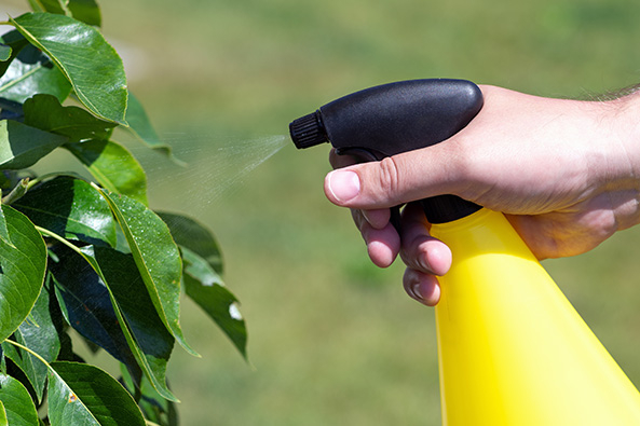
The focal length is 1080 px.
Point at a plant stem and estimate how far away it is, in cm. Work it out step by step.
Pixel: (58, 238)
Opposite edges: (36, 225), (83, 255)
Size in the image = sqrt((83 - 36)^2 + (255 - 225)^2) = 56 px
Actual size ≈ 2.7 cm
Distance = focal length * actual size / size in the image = 1080 * 2.7 / 56 = 52.1 cm
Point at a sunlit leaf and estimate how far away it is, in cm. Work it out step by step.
Pixel: (152, 257)
Opposite edges: (126, 196), (193, 354)
Size in the image = sqrt((193 - 126)^2 + (354 - 196)^2) = 172 px
Actual size ≈ 8.1 cm
Distance = focal length * actual size / size in the image = 1080 * 8.1 / 172 = 50.9 cm
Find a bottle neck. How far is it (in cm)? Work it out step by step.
Pixel: (447, 208)
Opposite edges: (423, 208), (481, 207)
Size in the image = sqrt((481 - 423)^2 + (208 - 207)^2) = 58 px
Actual size ≈ 3.4 cm
Distance = focal length * actual size / size in the image = 1080 * 3.4 / 58 = 63.3 cm
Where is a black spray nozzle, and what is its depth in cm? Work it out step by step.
Pixel: (397, 126)
Opposite edges: (291, 122), (464, 126)
Size in the image = sqrt((464 - 291)^2 + (126 - 122)^2) = 173 px
Actual size ≈ 9.8 cm
Distance = focal length * actual size / size in the image = 1080 * 9.8 / 173 = 61.2 cm
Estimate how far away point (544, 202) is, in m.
0.672
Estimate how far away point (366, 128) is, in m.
0.615
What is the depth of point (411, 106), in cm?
60.8
